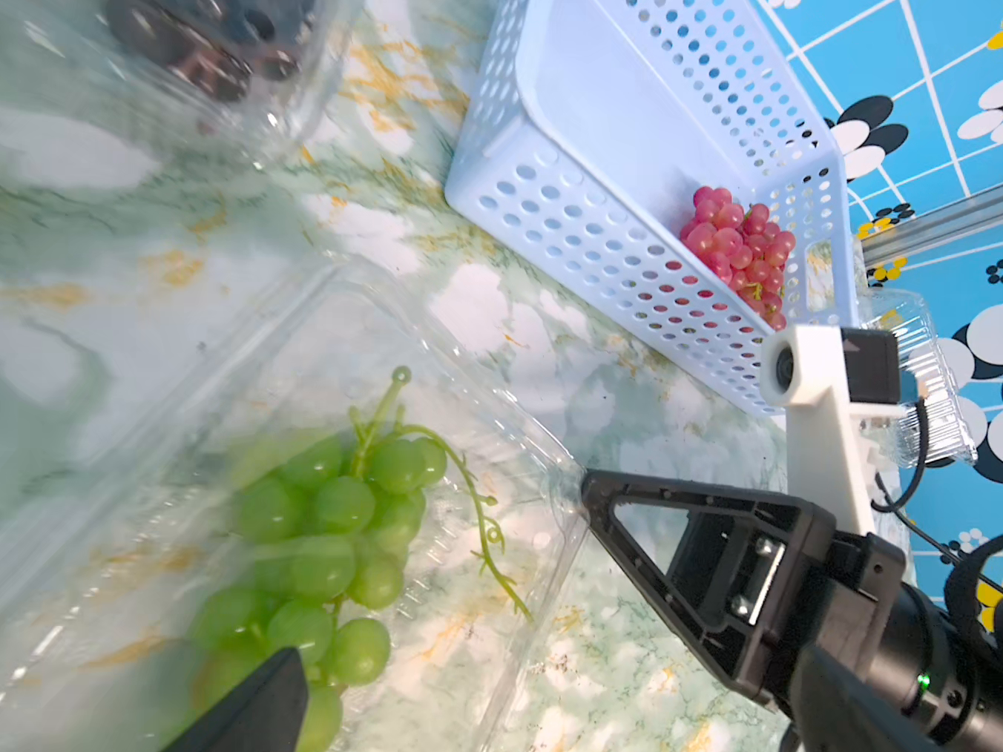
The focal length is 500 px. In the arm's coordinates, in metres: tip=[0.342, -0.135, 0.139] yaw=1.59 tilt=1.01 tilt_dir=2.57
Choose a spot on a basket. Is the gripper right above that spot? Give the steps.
Basket: pixel (637, 98)
Where the gripper would land: (347, 628)
Error right in the image ≈ 0.193 m
Error up in the image ≈ 0.348 m
Image right, in the arm's axes = (cos(yaw), sin(yaw)) = (cos(1.59), sin(1.59)) = (-0.019, 1.000)
Image up, in the arm's axes = (-sin(yaw), cos(yaw)) = (-1.000, -0.019)
Move = error right × image right + error up × image up = 0.193 × (-0.019, 1.000) + 0.348 × (-1.000, -0.019) = (-0.352, 0.186) m
Target = tip + move = (0.342, -0.135) + (-0.352, 0.186) = (-0.010, 0.051) m
Distance to move = √((-0.352)² + 0.186²) = 0.398 m
Lined up (within 0.02 m)? 0.398 ≥ 0.02, so no
